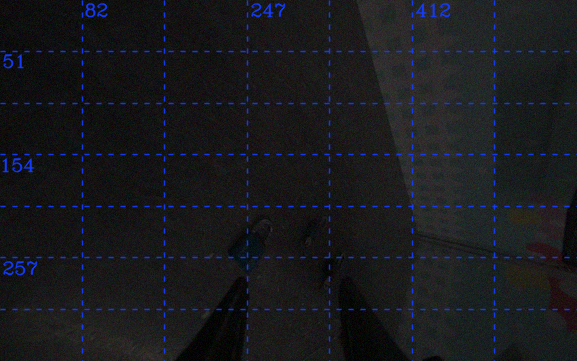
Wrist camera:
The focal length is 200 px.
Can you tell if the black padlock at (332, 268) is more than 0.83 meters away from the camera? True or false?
False.
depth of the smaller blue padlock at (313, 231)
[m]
0.335 meters from the camera.
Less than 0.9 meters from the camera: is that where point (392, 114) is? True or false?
True.
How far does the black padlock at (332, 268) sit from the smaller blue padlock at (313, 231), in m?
It comes to 0.100 meters.
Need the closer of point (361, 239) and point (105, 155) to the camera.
Pretty sure it's point (105, 155).
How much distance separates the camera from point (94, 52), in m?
Estimated at 0.152 meters.
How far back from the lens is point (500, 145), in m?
It's 0.508 meters away.
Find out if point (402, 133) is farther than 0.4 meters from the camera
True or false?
True.
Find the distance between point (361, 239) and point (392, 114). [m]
About 0.354 meters, straight-line.
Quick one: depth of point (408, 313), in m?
I'd say 0.775 meters.
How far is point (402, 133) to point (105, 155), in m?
My estimate is 0.681 meters.
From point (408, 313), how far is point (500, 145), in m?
Around 0.635 meters.
